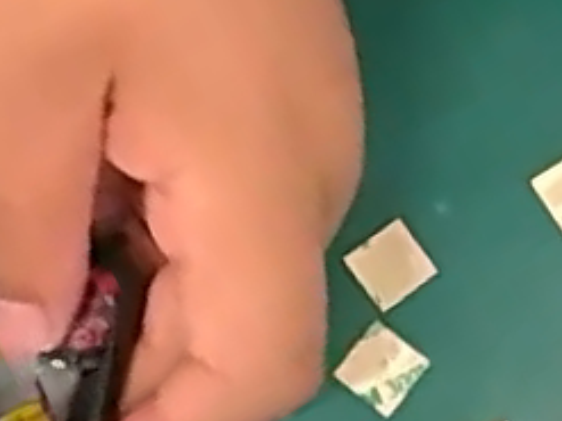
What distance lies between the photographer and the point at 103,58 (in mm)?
240

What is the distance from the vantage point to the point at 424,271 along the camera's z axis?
30.4cm

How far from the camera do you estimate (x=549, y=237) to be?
30.4cm

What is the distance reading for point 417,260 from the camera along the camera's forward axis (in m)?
0.30

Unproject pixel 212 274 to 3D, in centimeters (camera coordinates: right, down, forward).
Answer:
(-1.2, 1.1, 24.2)

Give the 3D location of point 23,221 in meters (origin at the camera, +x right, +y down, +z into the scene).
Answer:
(-0.046, 0.002, 0.252)

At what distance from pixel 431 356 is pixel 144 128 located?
0.09 m

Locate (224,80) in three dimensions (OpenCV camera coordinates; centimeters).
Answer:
(-1.0, -2.3, 23.9)

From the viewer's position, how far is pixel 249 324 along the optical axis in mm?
242

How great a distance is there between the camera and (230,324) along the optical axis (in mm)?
242

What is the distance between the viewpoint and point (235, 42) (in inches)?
9.50

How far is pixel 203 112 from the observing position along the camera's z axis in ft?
0.78

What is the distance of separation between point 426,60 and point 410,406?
0.259 feet

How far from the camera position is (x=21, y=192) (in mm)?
249
